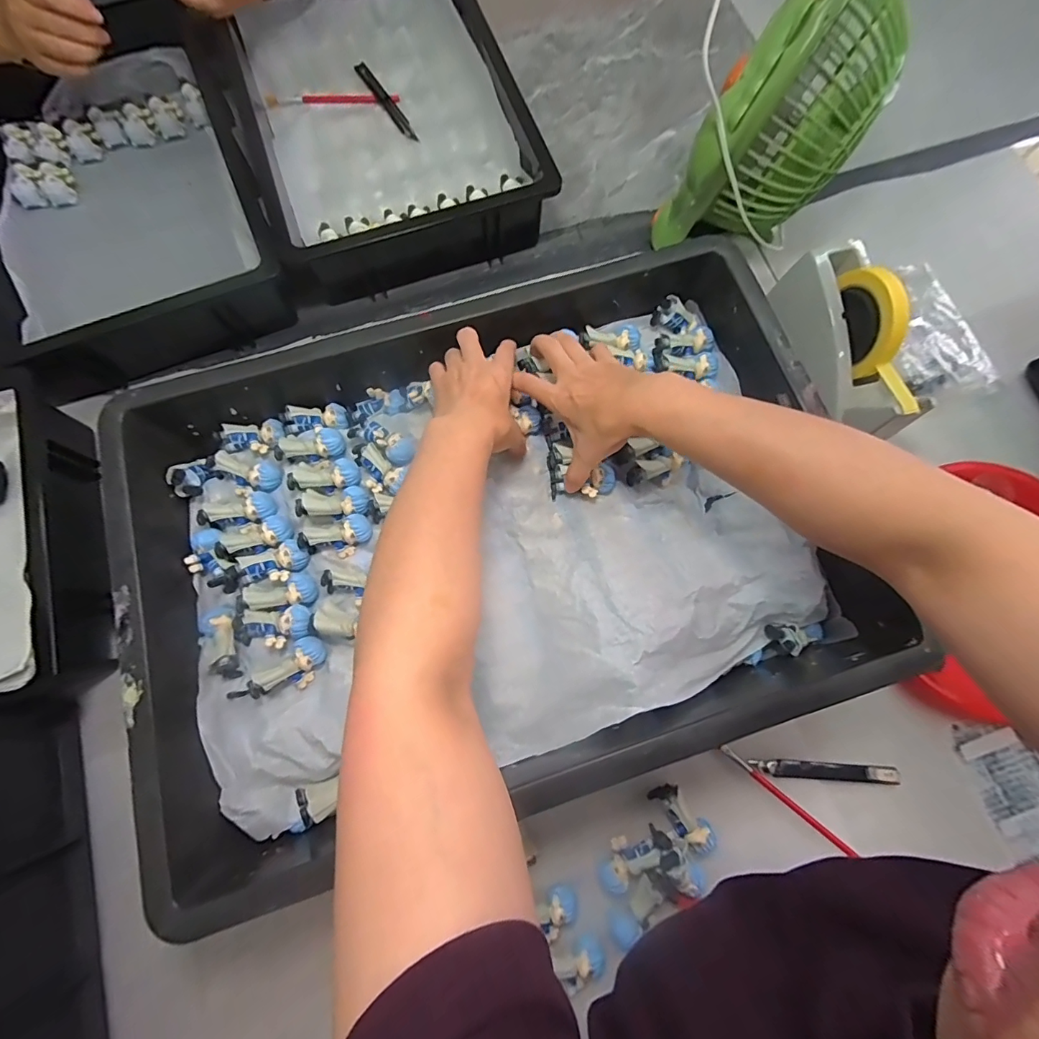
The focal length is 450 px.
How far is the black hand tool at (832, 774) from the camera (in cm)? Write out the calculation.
Edges: (751, 766), (899, 775)
Real size across the line of sight ≈ 14.1 cm
Apparent size = √((899 - 751)² + (775 - 766)²) = 148 px
Distance = focal length · real size / apparent size = 450 · 14.1 / 148 = 42.9 cm
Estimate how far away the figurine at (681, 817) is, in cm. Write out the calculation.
Edges: (655, 787), (710, 852)
Real size across the line of sight ≈ 7.7 cm
Apparent size = √((710 - 655)² + (852 - 787)²) = 85 px
Distance = focal length · real size / apparent size = 450 · 7.7 / 85 = 40.8 cm
